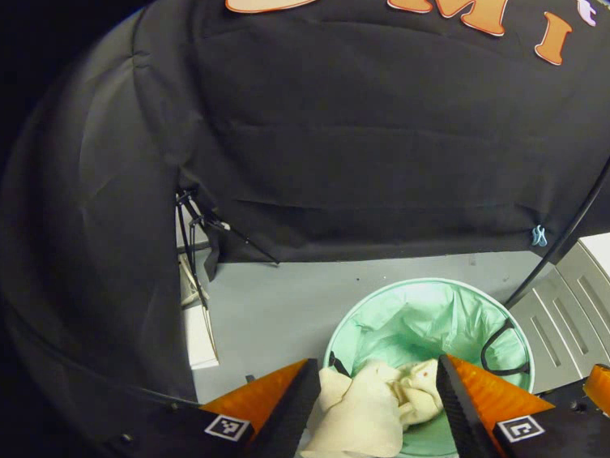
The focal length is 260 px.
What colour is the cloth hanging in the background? Black or dark grey
Quick one: depth of the grey floor at pixel (283, 311)? Round it. 0.95 meters
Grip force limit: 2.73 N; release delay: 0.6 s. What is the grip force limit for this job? 2.73 N
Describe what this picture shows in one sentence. A gripper with orange fingers is holding some pale, cream-coloured fabric over a round green container on a grey floor, with a dark cloth hanging behind it.
